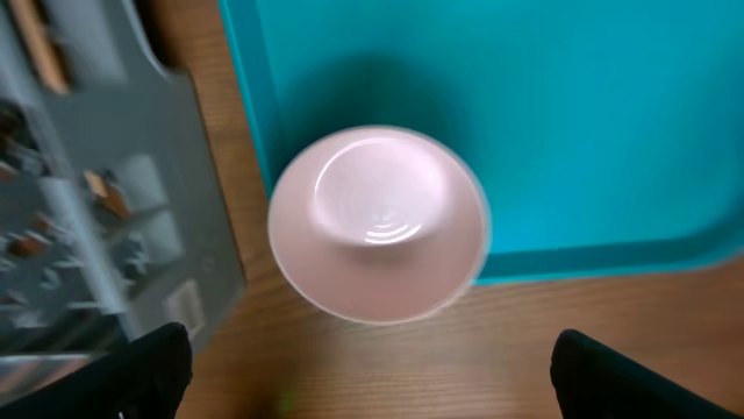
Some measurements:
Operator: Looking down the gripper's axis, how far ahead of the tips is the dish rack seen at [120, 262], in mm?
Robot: Approximately 74 millimetres.
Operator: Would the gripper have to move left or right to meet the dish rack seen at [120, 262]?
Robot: Left.
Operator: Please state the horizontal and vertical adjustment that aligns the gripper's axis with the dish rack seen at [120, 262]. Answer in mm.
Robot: Left by 116 millimetres, down by 25 millimetres.
